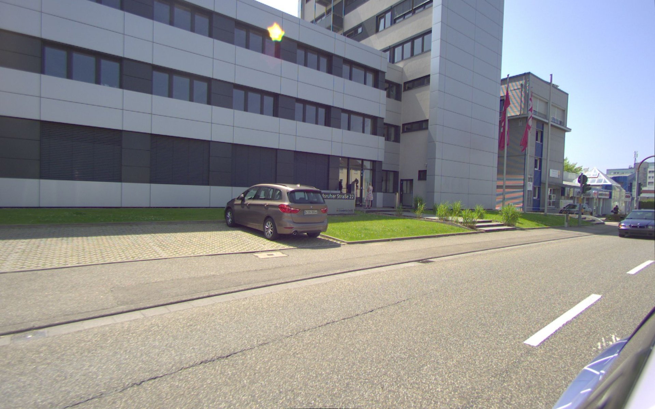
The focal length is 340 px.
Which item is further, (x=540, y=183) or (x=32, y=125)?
(x=540, y=183)

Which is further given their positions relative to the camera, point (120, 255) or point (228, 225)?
point (228, 225)

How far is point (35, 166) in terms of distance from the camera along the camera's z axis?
13.4m

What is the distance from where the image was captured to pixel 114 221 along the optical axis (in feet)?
36.6

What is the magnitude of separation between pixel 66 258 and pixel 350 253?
20.0ft

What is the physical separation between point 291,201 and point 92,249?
15.6ft

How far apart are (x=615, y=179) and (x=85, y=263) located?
6675cm

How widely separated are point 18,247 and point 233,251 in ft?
14.8

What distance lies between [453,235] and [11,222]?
568 inches

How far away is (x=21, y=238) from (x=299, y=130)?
14.4 m

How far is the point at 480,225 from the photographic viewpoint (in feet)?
51.4

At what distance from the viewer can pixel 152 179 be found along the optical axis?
1604 cm

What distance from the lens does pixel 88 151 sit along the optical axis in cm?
1452

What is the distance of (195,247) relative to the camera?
26.9ft

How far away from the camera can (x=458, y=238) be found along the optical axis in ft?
40.8

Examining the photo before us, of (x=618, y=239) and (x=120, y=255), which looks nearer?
(x=120, y=255)

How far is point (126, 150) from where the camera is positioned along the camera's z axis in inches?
601

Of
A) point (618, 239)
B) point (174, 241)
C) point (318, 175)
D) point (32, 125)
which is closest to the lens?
point (174, 241)

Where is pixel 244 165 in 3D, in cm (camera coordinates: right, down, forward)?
(-440, -190, 1882)

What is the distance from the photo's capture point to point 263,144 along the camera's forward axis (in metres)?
19.1

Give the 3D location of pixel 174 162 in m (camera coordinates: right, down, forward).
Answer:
(-7.27, -1.80, 16.61)

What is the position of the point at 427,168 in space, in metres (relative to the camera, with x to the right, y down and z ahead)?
(7.85, -2.31, 25.45)

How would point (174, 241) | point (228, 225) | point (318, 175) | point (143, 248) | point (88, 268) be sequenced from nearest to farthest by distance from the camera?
1. point (88, 268)
2. point (143, 248)
3. point (174, 241)
4. point (228, 225)
5. point (318, 175)
